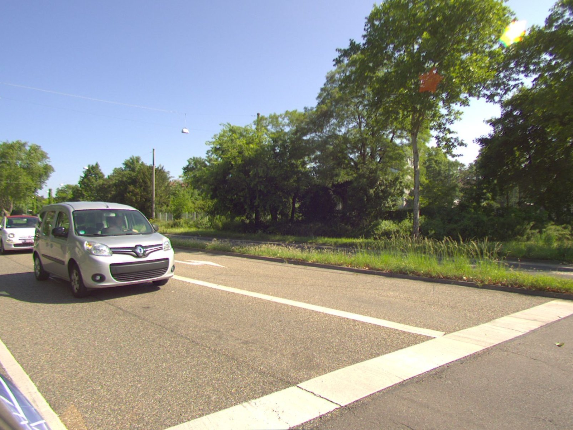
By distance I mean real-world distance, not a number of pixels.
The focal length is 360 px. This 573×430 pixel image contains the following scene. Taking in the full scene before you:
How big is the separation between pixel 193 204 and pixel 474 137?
45368 mm

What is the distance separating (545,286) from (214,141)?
27048mm

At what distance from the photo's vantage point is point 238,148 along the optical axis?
27.0 m

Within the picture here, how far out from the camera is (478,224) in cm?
2083

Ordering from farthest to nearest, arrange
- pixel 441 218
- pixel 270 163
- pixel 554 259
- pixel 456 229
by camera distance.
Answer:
1. pixel 270 163
2. pixel 441 218
3. pixel 456 229
4. pixel 554 259

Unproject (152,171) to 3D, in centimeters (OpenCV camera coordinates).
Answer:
(-2108, -668, 5650)

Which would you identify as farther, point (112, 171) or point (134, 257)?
point (112, 171)

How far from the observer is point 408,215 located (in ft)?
85.3

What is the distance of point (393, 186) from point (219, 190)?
43.6 feet

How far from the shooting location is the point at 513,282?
6.82 m

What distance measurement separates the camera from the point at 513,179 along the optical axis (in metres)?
23.5

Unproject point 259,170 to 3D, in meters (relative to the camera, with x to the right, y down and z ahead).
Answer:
(-1.93, -3.05, 25.29)

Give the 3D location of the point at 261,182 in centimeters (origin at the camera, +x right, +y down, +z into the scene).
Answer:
(-183, -236, 2698)

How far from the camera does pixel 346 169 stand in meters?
25.7

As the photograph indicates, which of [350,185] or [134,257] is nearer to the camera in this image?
[134,257]

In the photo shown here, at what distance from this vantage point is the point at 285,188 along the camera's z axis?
84.0ft

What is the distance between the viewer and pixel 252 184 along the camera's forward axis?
83.2 ft

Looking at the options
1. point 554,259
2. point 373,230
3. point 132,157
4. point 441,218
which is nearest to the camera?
point 554,259

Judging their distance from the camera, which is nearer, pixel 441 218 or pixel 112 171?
pixel 441 218

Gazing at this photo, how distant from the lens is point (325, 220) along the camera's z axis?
28502 mm

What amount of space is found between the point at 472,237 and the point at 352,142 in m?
8.85

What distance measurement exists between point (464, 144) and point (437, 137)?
1403mm

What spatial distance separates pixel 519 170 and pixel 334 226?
48.0 ft
